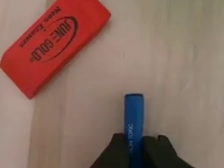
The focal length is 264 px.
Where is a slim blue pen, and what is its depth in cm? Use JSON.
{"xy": [134, 127], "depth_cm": 9.2}
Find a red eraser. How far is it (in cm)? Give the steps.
Location: (55, 37)
Edges: (36, 21), (71, 57)
Apparent size = √((71 - 36)² + (57 - 21)²) = 50 px
Real size ≈ 1.8 cm
Distance from the camera = focal length · real size / apparent size = 264 · 1.8 / 50 = 9.5 cm
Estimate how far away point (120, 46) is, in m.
0.092
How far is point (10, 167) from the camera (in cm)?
9.5
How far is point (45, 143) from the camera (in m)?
0.094
